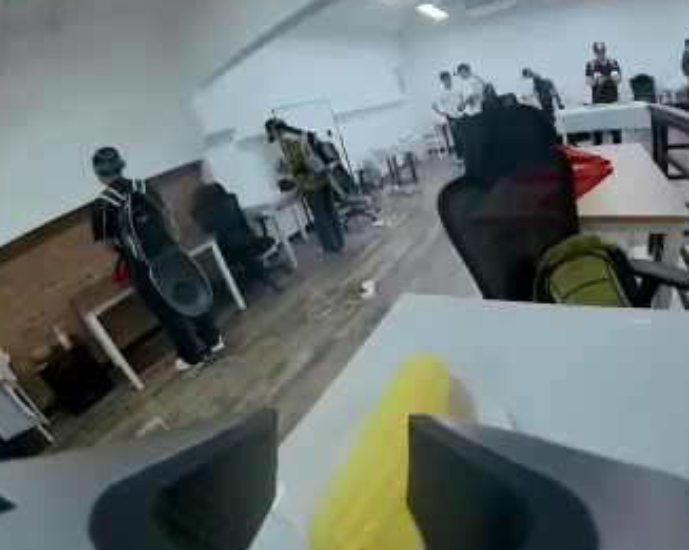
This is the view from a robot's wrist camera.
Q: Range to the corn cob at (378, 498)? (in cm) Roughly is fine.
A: 14 cm
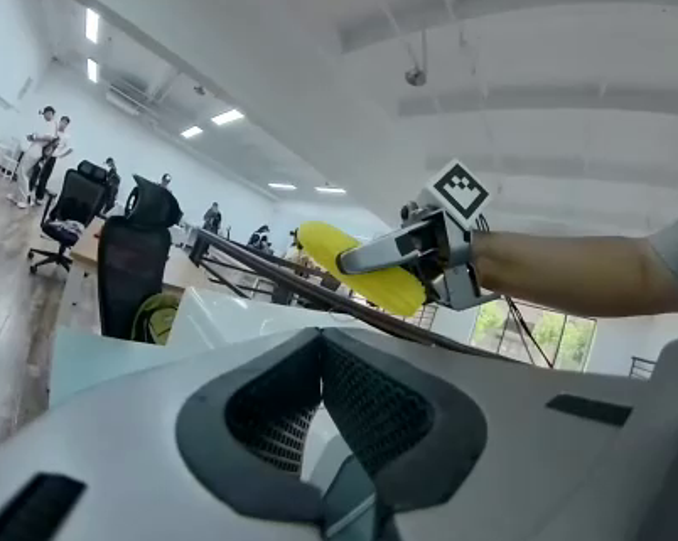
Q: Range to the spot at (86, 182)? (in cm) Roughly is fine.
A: 180 cm
